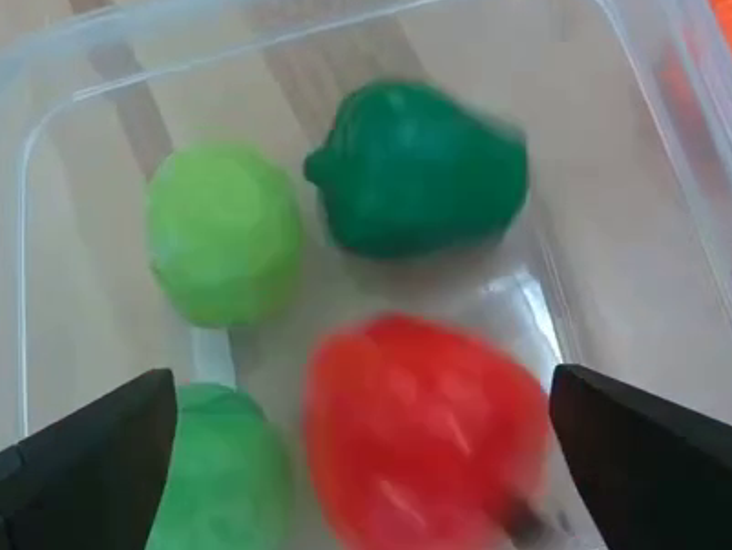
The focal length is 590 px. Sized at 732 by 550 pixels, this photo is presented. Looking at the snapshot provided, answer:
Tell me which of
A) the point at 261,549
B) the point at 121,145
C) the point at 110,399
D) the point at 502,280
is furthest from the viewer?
the point at 121,145

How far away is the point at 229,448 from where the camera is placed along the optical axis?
13.6cm

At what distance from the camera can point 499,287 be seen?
0.601 feet

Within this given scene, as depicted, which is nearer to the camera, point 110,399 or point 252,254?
point 110,399

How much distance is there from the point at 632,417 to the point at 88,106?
0.212 meters

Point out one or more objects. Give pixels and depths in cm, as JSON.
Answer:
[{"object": "red fruit", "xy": [417, 439], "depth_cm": 12.6}]

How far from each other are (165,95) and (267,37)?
0.142 ft

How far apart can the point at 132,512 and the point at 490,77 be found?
17.5 centimetres

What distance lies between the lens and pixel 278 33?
217 mm

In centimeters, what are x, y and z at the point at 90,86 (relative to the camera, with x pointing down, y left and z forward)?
(-7.3, 10.6, 22.1)

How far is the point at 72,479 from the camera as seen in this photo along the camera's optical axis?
0.066 m

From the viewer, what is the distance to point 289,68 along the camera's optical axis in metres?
0.213

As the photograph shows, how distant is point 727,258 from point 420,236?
0.297 feet

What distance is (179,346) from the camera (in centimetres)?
18.7

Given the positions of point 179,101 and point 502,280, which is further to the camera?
point 179,101

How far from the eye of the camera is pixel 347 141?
6.35 inches

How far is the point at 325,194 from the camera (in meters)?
0.167

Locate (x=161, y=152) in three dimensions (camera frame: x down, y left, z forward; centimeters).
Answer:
(-4.4, 7.4, 20.8)
